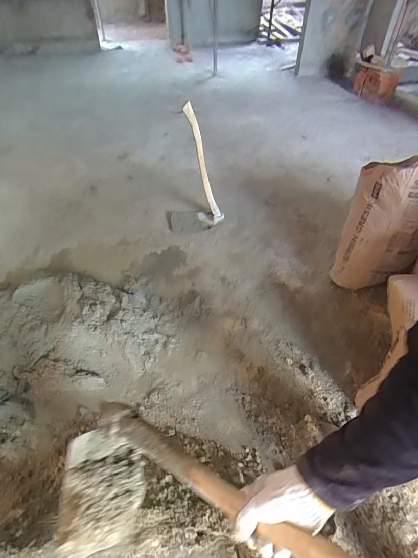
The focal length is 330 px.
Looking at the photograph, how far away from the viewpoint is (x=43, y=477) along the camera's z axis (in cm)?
88.2

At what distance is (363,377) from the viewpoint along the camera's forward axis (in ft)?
3.686

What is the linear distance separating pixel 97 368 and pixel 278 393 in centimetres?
62.2

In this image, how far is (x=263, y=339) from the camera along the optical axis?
1240 millimetres

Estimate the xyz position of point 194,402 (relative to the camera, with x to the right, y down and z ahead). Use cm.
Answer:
(-4.7, 39.9, 105.9)

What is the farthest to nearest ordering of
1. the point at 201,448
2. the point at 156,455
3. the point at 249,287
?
the point at 249,287, the point at 201,448, the point at 156,455

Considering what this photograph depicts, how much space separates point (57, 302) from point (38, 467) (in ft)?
1.842

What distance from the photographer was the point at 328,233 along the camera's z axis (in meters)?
1.729

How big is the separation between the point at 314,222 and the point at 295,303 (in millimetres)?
625

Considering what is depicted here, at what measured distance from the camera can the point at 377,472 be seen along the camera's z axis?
383 millimetres

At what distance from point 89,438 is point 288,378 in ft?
2.311

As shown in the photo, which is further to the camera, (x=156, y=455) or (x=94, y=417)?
(x=94, y=417)

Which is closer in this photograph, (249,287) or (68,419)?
(68,419)

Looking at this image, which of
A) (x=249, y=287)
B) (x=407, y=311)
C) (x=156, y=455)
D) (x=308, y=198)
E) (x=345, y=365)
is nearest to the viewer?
(x=156, y=455)

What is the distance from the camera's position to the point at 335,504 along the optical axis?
1.338 feet

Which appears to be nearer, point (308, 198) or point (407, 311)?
point (407, 311)

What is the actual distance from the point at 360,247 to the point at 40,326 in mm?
1238

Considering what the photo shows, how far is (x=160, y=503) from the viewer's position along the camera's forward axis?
742mm

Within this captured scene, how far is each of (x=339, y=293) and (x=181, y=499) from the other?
1003 millimetres

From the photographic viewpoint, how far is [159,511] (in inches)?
28.59

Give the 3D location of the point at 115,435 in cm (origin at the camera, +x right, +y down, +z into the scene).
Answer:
(-18.4, 30.6, 64.1)

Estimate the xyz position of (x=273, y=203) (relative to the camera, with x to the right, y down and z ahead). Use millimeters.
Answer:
(383, -450, 1947)

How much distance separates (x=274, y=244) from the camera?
1.655 metres
